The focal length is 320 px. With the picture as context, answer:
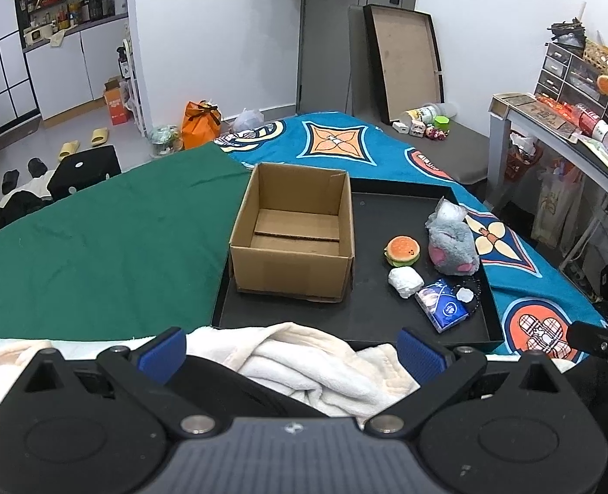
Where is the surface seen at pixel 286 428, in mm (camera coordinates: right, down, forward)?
(-3, 36, 57)

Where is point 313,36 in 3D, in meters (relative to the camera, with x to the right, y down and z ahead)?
(0.063, -1.176, 1.533)

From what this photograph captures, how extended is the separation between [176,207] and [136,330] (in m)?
0.275

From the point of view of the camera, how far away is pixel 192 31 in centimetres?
127.6

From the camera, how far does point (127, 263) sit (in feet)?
1.623

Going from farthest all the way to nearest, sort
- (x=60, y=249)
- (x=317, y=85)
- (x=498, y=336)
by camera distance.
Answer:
(x=317, y=85), (x=60, y=249), (x=498, y=336)

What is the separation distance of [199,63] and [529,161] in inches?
60.50

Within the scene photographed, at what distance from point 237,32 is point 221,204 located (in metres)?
1.332

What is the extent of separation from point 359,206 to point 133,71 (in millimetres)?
1560

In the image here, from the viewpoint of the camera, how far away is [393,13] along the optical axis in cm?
86.5

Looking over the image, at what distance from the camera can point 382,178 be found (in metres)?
0.689

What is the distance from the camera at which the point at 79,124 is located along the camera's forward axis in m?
1.895

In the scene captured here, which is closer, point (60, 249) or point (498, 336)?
point (498, 336)

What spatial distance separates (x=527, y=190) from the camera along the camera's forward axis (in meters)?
0.926

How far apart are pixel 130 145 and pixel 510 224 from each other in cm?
190.0

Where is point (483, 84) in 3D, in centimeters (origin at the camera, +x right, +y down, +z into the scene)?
(64.7, -58.2, 92.0)

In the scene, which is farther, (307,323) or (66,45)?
(66,45)

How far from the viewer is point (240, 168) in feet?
2.267

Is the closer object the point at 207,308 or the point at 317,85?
the point at 207,308

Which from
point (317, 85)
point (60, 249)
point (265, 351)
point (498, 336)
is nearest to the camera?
point (265, 351)

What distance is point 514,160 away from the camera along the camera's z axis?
72.1 cm

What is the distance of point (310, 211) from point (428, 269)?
0.747 feet

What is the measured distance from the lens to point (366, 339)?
416mm
